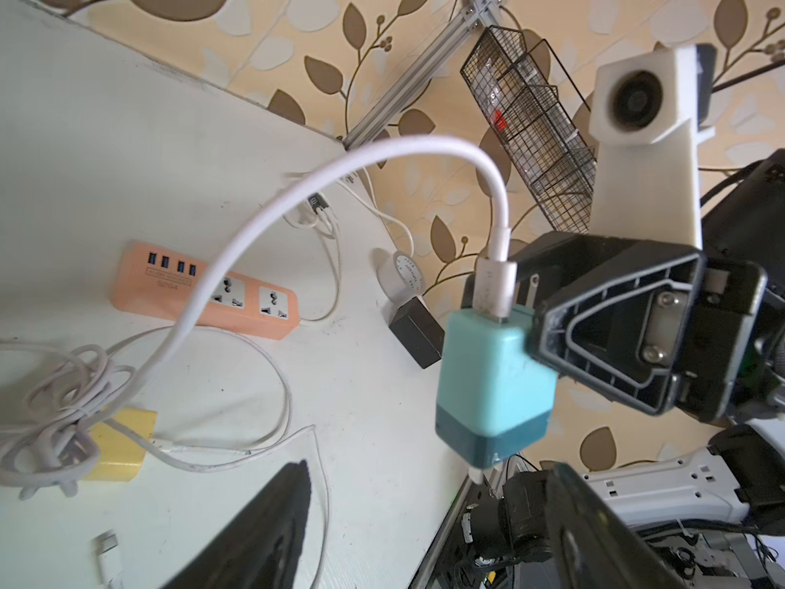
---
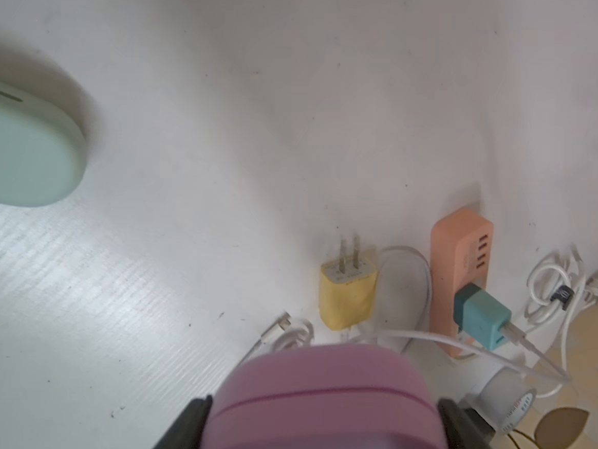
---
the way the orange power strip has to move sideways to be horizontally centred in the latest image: left.
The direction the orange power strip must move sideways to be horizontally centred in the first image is right.
